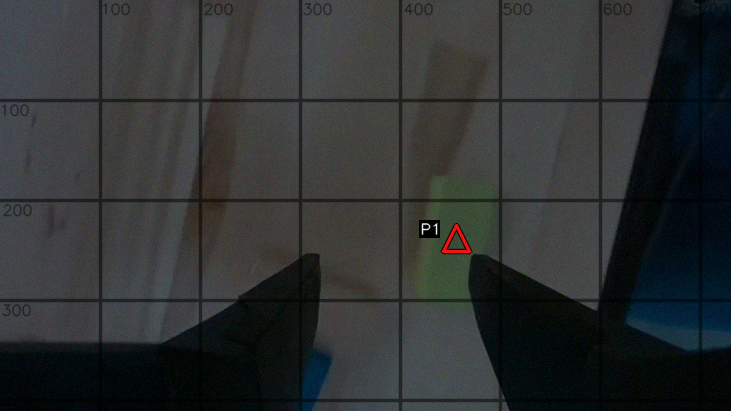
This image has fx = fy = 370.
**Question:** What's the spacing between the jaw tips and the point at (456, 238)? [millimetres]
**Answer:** 91

